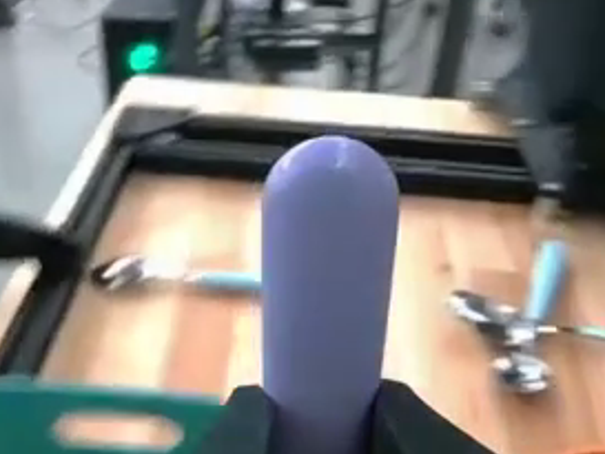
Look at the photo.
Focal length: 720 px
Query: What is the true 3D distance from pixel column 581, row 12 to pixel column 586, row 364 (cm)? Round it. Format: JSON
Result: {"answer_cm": 29}
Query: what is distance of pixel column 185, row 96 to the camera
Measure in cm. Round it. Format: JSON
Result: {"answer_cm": 64}
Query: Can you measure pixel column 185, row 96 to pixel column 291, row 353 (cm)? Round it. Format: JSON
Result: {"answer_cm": 57}
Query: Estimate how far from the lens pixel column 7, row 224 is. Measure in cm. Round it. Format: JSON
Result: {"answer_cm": 40}
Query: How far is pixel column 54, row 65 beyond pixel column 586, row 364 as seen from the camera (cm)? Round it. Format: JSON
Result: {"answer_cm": 250}
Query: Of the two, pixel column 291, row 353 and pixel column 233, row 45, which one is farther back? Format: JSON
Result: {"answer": "pixel column 233, row 45"}
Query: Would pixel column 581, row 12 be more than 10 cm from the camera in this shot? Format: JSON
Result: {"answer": true}
